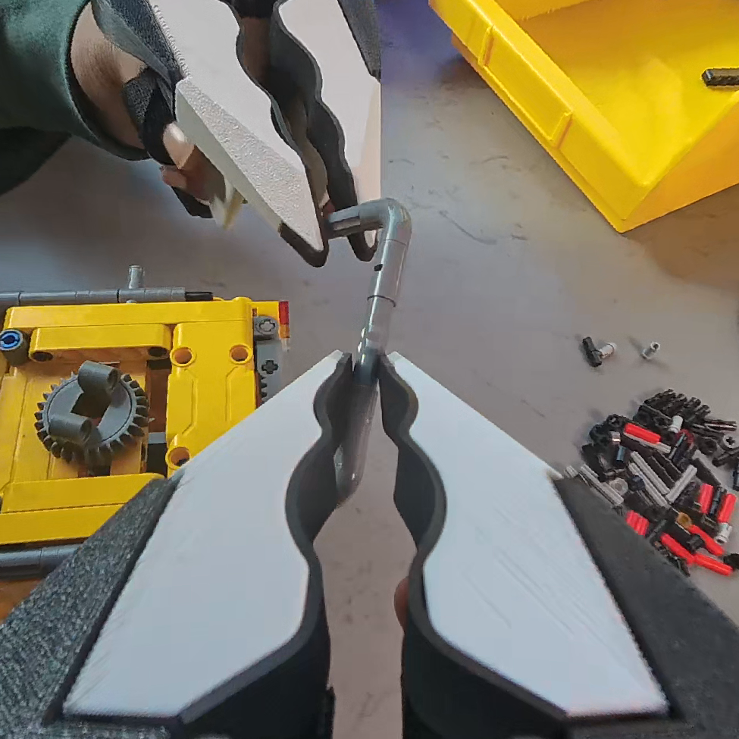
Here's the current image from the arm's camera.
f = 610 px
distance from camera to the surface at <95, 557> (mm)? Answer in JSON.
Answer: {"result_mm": 80}
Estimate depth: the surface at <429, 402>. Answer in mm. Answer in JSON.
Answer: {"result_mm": 114}
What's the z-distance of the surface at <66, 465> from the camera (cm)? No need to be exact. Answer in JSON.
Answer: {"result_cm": 17}
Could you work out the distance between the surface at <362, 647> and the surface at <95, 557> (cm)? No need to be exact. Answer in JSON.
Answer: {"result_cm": 18}
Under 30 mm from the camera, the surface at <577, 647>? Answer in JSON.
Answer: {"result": false}
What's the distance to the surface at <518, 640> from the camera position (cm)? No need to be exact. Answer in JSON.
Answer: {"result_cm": 7}
